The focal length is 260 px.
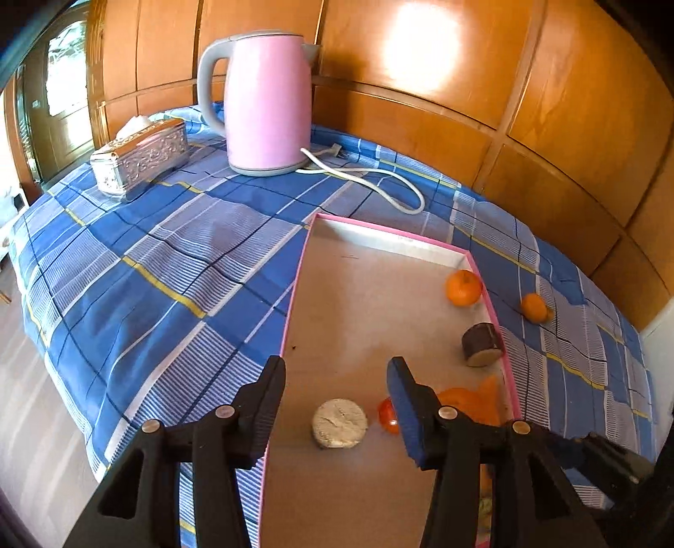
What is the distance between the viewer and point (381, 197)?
37.4cm

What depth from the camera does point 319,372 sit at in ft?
0.606

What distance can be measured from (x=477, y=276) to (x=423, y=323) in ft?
0.270

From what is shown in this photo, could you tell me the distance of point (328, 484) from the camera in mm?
133

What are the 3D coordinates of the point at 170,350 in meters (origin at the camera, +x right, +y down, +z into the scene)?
(-0.129, 0.044, 0.171)

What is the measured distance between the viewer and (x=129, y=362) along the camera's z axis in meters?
0.153

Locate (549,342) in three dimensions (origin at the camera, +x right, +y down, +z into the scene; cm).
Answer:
(28.8, 6.5, 25.4)

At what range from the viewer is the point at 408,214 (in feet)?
1.166

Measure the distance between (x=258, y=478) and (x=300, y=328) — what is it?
0.119 metres

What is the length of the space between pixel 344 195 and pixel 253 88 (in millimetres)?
215

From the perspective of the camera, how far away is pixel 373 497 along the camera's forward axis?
0.130 m

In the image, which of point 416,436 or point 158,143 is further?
point 158,143

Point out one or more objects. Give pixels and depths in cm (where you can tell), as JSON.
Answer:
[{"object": "tray", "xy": [295, 295], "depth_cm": 19.2}, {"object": "pink kettle", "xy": [263, 101], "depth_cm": 28.4}, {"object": "white cord", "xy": [381, 192]}, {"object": "red tomato", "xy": [387, 415], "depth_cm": 15.4}, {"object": "blue checked cloth", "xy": [147, 269], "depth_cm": 22.1}, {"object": "silver tissue box", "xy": [141, 154], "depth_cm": 28.5}]

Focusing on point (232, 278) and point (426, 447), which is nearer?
point (426, 447)

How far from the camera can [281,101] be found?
0.960 ft

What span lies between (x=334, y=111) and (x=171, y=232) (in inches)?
15.67

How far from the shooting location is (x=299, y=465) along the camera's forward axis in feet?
0.453

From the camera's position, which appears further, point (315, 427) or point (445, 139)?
point (445, 139)
